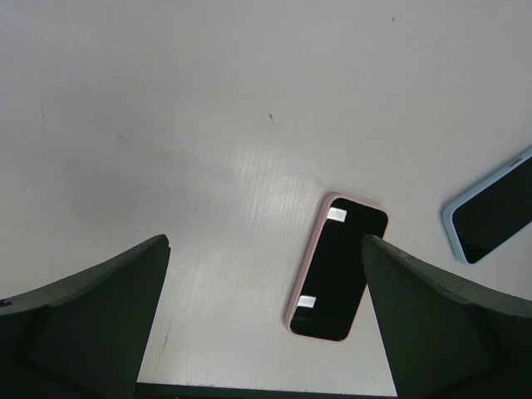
As far as I can tell, the blue case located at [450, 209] is 357 millimeters from the camera.
Lining my fingers up with the pink-cased phone takes a sideways move of 53 millimeters to the right.
Compared with the fingertips, the blue case sits off to the side by 202 millimeters to the right.
The remaining forward travel before the fingers are even with the pink-cased phone is 107 millimeters.
